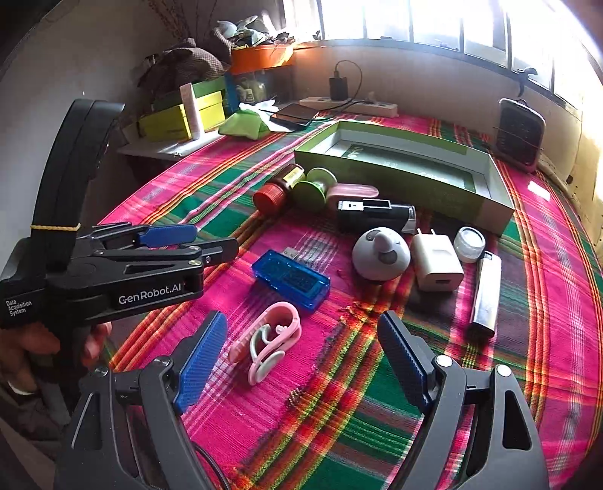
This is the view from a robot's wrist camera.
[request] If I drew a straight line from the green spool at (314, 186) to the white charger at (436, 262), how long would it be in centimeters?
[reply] I'd say 11.7 cm.
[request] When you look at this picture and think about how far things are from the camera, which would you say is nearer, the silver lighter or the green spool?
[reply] Closer: the silver lighter
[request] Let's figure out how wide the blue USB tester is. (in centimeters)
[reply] I'd estimate 2.6 cm.
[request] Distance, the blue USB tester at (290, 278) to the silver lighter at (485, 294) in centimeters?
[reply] I'd say 14.4 cm.
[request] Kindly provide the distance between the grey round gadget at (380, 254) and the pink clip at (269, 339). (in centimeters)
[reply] The distance is about 9.0 cm.
